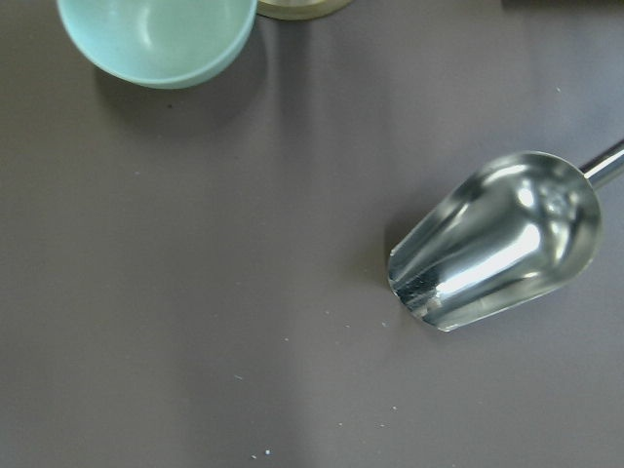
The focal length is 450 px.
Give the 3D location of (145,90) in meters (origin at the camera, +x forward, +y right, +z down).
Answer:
(0.353, -0.131, -0.111)

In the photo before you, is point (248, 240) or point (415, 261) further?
point (248, 240)

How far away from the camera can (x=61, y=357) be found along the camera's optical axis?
13.67 inches

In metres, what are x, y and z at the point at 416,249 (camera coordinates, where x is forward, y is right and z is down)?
(0.323, 0.074, 0.012)

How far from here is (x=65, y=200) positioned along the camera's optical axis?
0.351m

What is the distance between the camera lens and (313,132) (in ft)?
1.145

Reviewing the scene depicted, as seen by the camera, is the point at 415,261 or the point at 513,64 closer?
the point at 415,261

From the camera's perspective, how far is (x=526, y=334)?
341 millimetres

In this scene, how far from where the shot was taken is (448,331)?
330 mm

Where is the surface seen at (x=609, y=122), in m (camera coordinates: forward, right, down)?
(0.345, 0.228, -0.085)

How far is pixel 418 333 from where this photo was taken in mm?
343

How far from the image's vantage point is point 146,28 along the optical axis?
0.345 metres

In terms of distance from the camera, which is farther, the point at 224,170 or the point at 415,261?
the point at 224,170

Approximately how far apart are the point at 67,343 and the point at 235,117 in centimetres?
21.8

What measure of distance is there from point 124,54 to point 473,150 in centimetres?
27.0

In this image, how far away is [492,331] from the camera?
34.1 centimetres

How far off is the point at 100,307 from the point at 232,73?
0.683ft

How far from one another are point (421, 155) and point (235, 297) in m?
0.180

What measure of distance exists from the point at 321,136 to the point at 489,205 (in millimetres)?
134

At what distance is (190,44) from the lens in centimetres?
34.5

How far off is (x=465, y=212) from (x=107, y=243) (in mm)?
269
